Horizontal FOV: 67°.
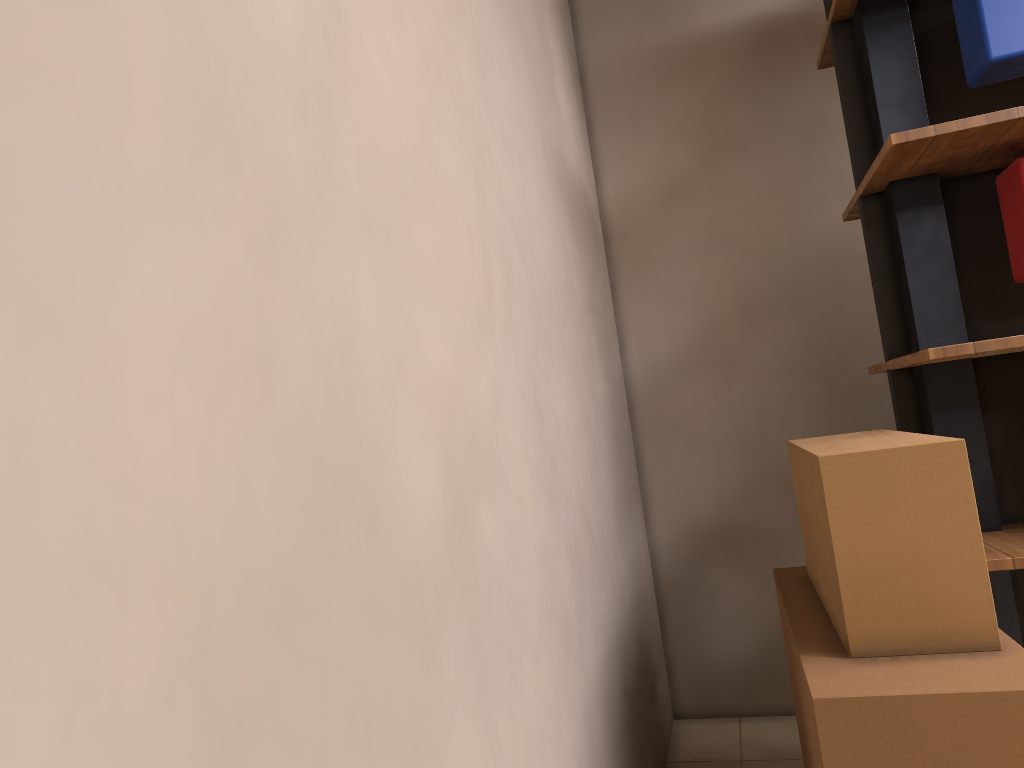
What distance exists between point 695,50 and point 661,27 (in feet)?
0.46

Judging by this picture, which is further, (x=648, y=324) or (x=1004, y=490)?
(x=648, y=324)

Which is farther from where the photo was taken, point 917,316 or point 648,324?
point 648,324

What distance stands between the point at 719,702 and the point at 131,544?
2327mm

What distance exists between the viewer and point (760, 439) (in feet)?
7.74

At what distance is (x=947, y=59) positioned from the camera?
5.849ft

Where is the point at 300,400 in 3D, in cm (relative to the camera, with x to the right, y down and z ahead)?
(-15.6, 1.2, 56.7)

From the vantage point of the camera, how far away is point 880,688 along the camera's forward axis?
1.00 meters

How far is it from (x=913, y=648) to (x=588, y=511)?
0.64 m

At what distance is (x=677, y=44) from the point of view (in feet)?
8.10

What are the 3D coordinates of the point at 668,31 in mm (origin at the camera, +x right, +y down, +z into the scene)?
(506, -1139, 2477)

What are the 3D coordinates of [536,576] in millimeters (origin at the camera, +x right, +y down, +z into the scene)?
(36, 281, 1118)

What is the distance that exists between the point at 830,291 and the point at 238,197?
84.07 inches

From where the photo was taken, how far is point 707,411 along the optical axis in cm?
240.5

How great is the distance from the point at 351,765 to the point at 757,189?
2.21 meters

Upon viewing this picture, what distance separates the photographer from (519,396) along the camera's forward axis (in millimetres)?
1178

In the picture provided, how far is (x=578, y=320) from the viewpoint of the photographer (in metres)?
1.81

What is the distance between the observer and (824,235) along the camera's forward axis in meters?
2.33

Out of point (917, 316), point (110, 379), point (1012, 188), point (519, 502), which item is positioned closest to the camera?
point (110, 379)

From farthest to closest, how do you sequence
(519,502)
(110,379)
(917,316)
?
(917,316)
(519,502)
(110,379)

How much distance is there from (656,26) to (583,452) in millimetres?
1600

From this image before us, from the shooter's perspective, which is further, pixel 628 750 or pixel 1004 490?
pixel 1004 490

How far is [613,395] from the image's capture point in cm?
219.2
